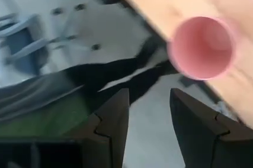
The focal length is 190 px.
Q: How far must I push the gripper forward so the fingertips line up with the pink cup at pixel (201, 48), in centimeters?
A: 19.5 cm
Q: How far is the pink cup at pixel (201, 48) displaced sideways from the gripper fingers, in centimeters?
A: right 9.5 cm
